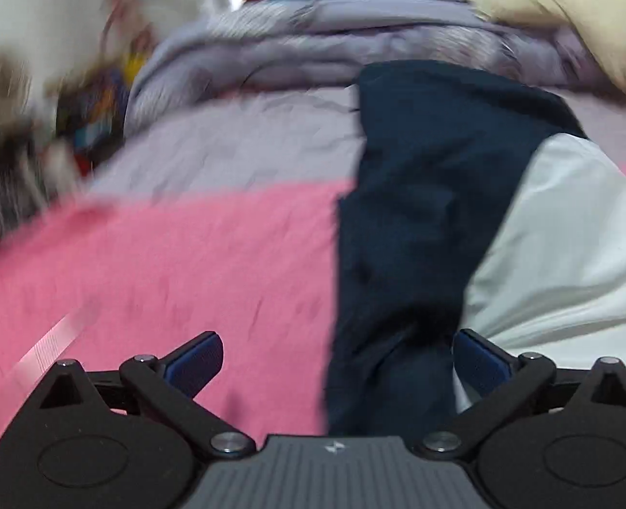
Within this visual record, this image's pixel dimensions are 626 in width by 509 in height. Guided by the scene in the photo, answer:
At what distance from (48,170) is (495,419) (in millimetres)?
1636

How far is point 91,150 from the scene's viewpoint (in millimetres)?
1366

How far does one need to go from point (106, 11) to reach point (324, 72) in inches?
80.84

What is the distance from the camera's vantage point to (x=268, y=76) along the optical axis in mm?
763

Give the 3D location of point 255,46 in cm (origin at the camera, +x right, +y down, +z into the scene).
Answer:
(-13.8, -47.4, 72.3)

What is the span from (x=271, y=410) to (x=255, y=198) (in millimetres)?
233

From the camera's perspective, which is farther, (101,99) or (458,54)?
(101,99)

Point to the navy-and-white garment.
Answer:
(433, 226)

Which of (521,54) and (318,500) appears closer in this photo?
(318,500)

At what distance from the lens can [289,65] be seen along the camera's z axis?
0.737 metres

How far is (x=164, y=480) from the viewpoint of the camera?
4.7 cm

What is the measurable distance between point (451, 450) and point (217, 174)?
16.84 inches

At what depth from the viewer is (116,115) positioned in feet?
5.036

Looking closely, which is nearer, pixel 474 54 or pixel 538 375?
pixel 538 375

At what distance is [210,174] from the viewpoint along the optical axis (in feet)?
1.433

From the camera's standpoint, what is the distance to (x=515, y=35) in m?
0.606

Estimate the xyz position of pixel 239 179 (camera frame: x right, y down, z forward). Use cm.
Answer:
(-8.6, -8.7, 41.1)

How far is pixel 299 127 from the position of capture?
21.27 inches

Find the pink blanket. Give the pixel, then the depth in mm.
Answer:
(167, 265), 277 mm
